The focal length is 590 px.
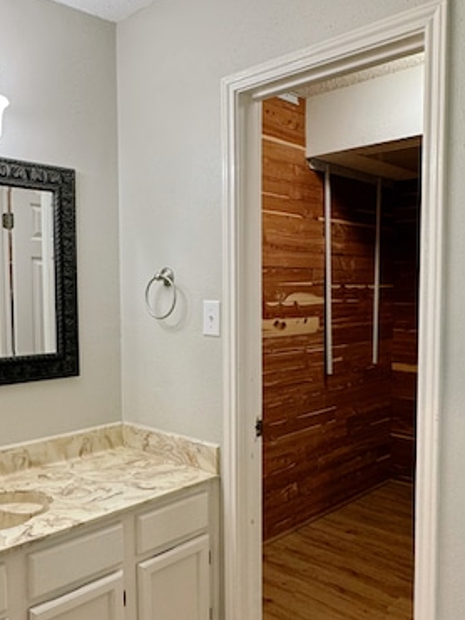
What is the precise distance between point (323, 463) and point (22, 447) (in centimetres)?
210

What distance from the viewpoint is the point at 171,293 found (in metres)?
2.23

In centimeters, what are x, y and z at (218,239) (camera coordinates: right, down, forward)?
(-6, -24, 207)

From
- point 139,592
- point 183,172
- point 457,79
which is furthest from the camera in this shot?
point 183,172

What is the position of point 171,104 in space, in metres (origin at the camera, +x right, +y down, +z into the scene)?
(-0.24, -0.76, 2.20)

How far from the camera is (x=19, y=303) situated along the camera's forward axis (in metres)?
2.07

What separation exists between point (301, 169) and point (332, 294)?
30.9 inches

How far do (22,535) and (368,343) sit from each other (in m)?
2.98

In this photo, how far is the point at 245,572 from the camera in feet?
6.88

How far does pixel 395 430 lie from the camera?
4393mm

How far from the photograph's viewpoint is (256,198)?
6.85 ft

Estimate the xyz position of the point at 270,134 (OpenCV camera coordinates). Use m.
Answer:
(0.17, -0.89, 3.08)

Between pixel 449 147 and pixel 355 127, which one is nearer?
pixel 449 147

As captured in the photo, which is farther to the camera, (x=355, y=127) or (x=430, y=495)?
(x=355, y=127)

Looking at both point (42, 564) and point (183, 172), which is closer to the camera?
point (42, 564)

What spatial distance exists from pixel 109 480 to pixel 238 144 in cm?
123

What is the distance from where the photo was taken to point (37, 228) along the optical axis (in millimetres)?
2129

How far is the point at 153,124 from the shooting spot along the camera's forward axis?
2.27 meters

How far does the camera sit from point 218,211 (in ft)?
6.78

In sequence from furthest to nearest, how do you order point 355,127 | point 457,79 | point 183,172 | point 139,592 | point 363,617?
1. point 355,127
2. point 363,617
3. point 183,172
4. point 139,592
5. point 457,79

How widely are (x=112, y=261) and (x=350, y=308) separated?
1.93m

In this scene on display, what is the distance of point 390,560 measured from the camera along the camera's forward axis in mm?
3097

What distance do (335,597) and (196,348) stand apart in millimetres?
1453
